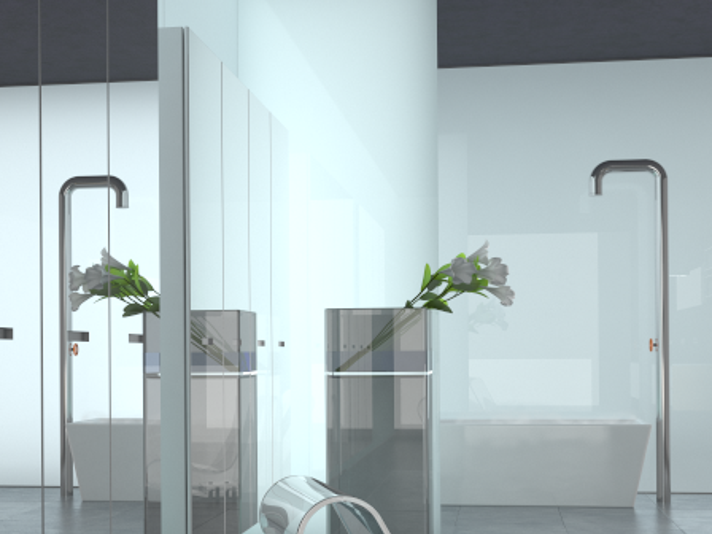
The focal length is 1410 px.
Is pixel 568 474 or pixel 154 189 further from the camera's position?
pixel 568 474

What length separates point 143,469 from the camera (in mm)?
4908

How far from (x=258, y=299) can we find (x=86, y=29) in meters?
3.15

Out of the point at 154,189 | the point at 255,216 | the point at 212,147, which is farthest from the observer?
the point at 255,216

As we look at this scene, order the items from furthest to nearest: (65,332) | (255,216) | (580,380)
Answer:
(580,380) → (255,216) → (65,332)

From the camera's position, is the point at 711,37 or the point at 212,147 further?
the point at 711,37

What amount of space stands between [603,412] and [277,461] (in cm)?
528

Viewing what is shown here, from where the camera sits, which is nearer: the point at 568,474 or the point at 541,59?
the point at 568,474

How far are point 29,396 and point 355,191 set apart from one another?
17.5 feet

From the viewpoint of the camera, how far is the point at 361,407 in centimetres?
805

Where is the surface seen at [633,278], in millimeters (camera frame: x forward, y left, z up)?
(12504, -2405, -113)

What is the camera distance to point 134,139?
16.0ft

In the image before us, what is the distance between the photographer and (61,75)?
407 cm

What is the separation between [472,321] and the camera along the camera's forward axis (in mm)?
12620

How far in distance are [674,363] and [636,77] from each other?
251cm

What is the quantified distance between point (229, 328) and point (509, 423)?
549 centimetres

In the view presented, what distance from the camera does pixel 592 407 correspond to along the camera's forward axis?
12.5m

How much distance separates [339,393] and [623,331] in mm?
5045

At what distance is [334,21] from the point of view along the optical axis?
9.00 metres

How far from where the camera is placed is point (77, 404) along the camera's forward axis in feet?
13.6

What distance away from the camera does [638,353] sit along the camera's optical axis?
12.5 meters

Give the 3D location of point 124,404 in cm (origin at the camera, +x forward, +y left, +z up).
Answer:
(468, 78, -46)

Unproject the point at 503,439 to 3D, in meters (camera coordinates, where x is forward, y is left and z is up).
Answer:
(11.36, -1.18, -1.39)
